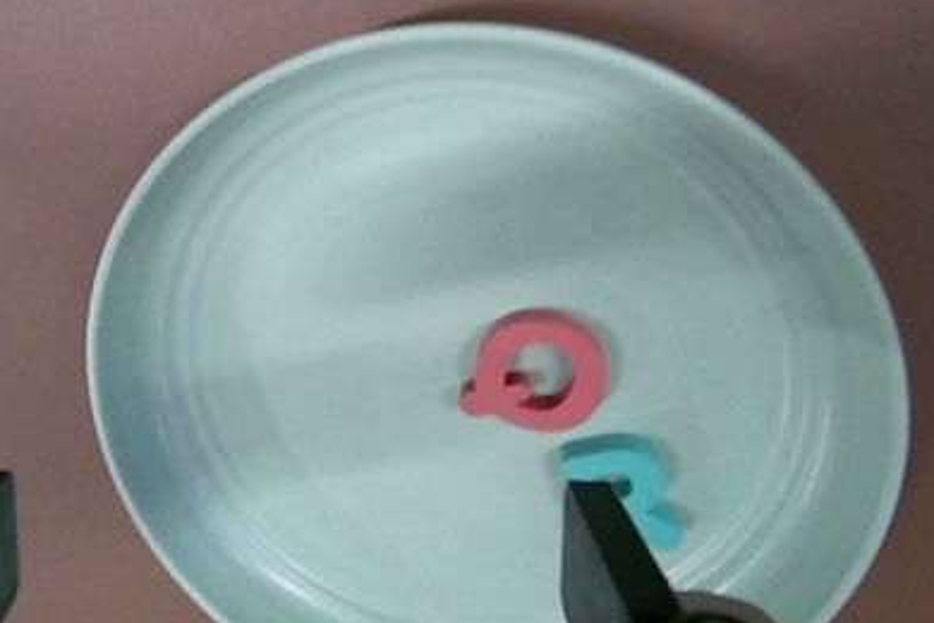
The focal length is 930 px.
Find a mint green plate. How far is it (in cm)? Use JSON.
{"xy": [295, 310], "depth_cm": 25.6}
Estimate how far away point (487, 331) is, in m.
0.24
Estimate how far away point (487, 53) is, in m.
0.21
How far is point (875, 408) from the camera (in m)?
0.21
